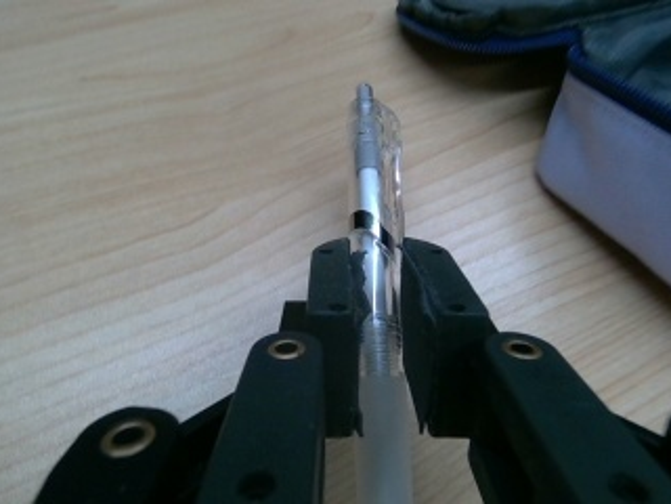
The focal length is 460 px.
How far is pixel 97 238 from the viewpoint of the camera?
0.146 m

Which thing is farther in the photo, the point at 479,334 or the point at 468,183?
the point at 468,183

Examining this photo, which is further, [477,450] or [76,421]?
[76,421]

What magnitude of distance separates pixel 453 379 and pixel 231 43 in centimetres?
19.2

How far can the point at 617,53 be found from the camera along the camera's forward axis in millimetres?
168

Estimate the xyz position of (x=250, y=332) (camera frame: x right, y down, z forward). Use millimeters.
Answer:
(-24, 23, 129)

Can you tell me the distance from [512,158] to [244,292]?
11.0cm

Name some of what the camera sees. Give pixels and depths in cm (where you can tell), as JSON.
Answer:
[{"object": "clear plastic pen", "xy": [374, 200]}, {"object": "case", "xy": [665, 190], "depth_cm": 12.0}]

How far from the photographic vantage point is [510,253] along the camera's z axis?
0.479 ft

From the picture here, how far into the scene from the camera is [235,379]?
121mm

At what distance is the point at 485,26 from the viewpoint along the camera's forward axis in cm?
16.8

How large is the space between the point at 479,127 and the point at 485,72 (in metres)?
0.038

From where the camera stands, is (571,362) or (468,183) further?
(468,183)

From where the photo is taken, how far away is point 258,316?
13.2 cm

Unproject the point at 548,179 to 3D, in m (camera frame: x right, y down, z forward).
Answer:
(0.074, -0.025, 0.157)

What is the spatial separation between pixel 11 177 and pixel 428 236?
0.149 m

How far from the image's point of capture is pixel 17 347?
0.409 feet

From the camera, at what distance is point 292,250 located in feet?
0.476
